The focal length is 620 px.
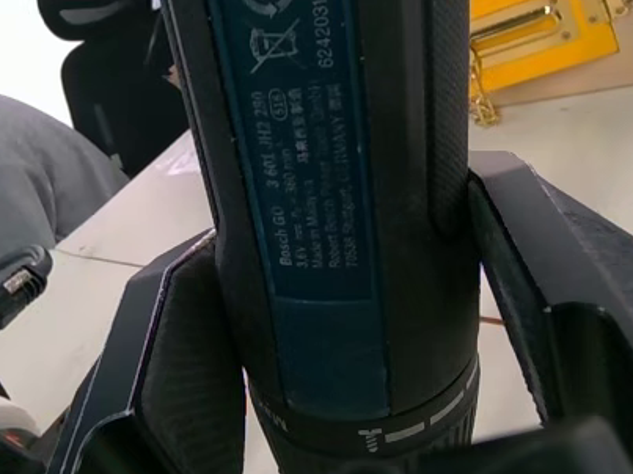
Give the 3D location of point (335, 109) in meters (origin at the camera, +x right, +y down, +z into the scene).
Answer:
(0.002, -0.013, 0.061)

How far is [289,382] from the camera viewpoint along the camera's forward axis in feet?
0.270

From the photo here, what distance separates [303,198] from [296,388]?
0.029m

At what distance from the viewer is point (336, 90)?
0.060 meters

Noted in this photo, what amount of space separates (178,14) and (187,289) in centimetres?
3.5

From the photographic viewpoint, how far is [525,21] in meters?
0.369

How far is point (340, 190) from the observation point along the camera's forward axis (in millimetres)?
65

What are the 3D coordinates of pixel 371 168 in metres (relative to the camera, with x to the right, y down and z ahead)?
(0.006, -0.007, 0.064)

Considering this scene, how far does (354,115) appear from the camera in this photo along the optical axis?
0.061m

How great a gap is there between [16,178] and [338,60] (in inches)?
37.79

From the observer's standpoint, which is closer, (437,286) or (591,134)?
(437,286)

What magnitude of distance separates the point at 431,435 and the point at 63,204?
994mm

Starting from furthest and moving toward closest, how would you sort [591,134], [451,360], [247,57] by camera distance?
[591,134] → [451,360] → [247,57]

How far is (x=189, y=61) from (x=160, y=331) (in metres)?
0.030

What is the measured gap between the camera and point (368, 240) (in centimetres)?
6.9

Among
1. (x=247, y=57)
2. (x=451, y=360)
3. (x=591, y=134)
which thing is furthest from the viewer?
(x=591, y=134)

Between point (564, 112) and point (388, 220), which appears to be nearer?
point (388, 220)

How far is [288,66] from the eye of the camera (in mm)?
60

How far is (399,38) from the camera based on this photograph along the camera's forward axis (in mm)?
59

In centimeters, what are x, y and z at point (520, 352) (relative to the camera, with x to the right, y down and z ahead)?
(2.2, 1.3, 6.9)

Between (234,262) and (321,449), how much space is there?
0.030 metres

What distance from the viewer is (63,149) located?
38.77 inches

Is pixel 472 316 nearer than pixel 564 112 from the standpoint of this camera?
Yes
